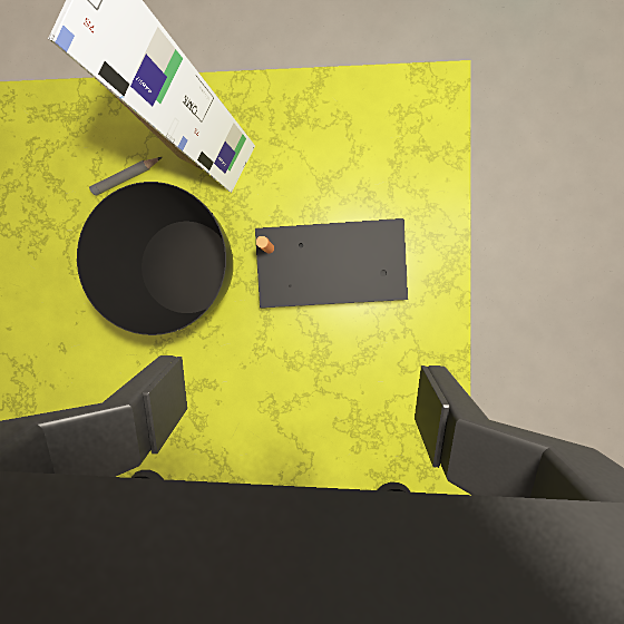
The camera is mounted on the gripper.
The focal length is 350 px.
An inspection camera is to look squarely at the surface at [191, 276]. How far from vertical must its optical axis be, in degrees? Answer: 0
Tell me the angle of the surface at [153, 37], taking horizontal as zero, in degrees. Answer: 76
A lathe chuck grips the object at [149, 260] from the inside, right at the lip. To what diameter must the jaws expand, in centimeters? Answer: 17
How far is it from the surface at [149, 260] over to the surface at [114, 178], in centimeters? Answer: 12
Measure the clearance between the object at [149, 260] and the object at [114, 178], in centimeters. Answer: 7
